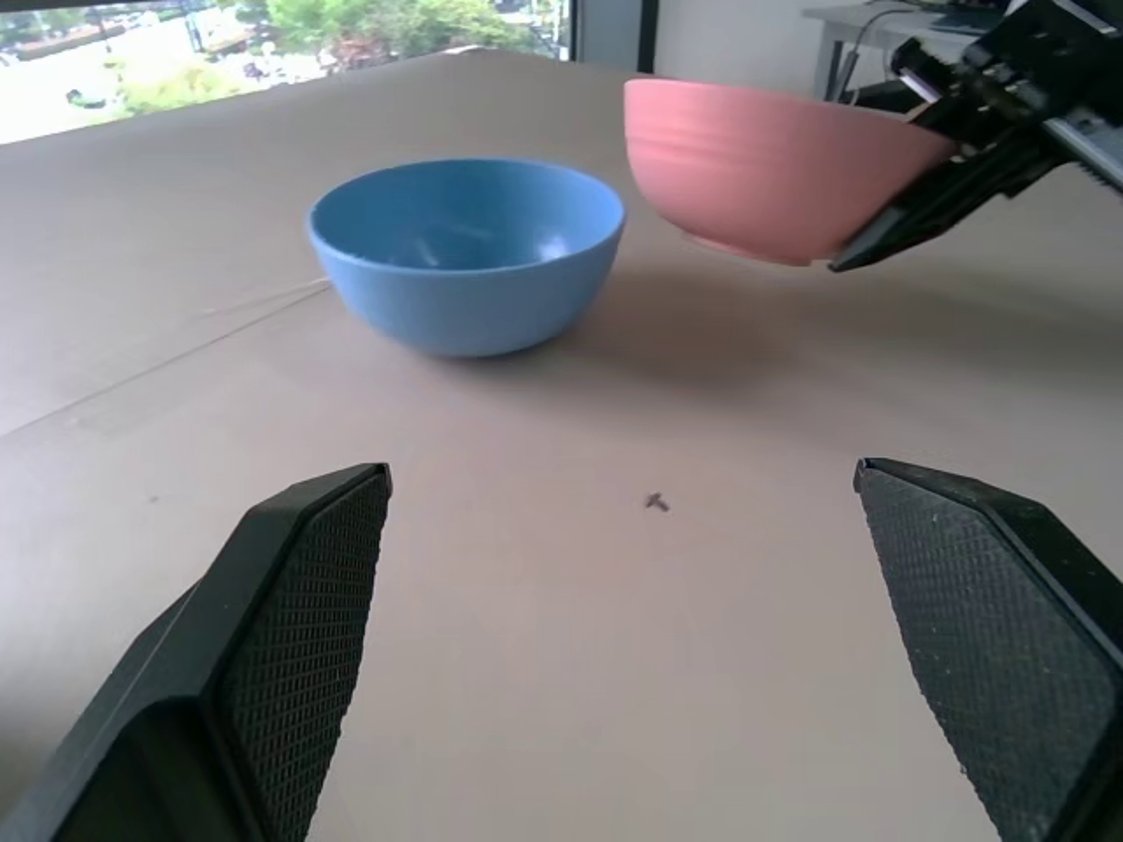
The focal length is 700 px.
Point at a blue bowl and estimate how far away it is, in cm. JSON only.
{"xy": [474, 255], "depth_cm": 38.1}
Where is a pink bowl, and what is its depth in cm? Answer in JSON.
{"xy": [769, 176], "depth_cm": 26.2}
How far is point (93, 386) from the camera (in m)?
0.304
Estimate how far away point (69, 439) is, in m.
0.274
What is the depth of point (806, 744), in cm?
17.2
